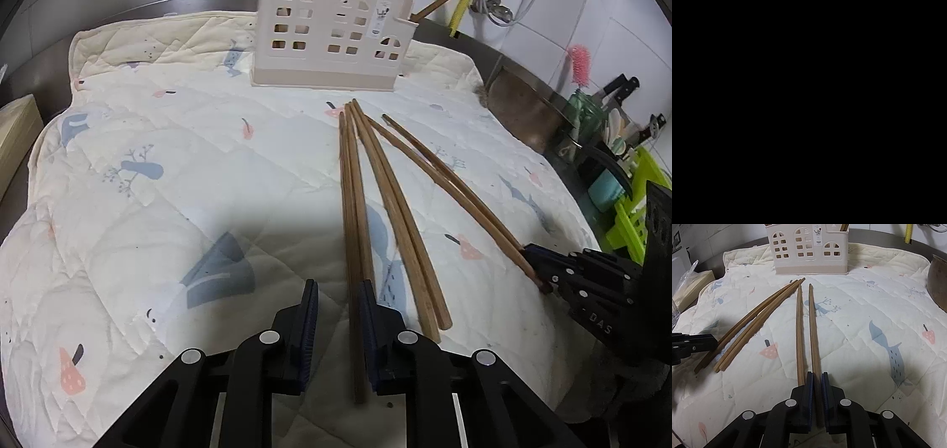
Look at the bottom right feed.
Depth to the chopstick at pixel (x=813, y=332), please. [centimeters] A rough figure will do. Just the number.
17
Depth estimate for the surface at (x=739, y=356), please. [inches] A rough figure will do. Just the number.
6
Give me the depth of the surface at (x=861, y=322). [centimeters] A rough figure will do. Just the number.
17
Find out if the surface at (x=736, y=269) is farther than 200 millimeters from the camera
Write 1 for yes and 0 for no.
1
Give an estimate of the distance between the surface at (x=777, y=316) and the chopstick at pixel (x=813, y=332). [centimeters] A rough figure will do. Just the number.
7
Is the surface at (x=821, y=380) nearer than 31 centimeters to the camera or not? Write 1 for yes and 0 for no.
1
